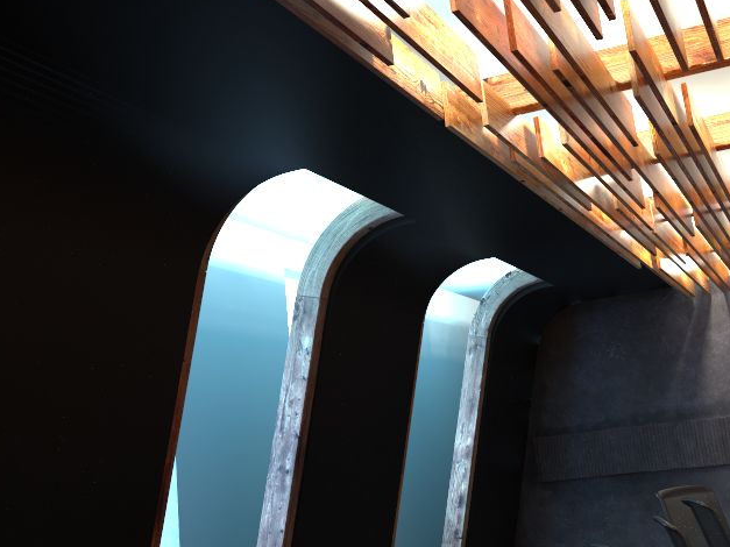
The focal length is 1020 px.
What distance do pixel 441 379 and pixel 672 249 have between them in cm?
452

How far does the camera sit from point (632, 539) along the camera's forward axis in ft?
33.6

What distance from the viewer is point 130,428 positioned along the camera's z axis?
4860 mm

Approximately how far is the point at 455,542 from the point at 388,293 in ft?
10.2

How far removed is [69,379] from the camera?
4.45m

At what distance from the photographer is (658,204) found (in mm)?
6087

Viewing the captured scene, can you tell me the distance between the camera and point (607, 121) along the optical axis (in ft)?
14.6

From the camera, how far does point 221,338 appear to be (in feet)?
24.8

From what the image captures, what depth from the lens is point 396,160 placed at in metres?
5.03

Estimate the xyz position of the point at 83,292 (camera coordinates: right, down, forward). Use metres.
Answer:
(-1.21, 0.08, 4.46)

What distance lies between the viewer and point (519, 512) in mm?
10747

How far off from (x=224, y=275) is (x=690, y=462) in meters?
5.18

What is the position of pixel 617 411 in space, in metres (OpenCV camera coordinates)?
(2.57, 1.39, 10.45)

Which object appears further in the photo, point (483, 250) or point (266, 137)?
point (483, 250)

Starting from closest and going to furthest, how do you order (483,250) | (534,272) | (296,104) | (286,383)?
(296,104) → (286,383) → (483,250) → (534,272)

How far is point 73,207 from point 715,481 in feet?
25.1

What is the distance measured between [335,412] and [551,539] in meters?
4.72

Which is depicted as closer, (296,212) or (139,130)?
(139,130)

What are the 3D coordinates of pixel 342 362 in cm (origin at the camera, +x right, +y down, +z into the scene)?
(-14, 58, 676)

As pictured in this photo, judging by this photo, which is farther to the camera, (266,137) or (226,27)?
(266,137)

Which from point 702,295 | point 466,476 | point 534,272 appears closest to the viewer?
point 534,272

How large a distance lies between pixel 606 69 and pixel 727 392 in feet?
21.7

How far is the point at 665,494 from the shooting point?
761cm
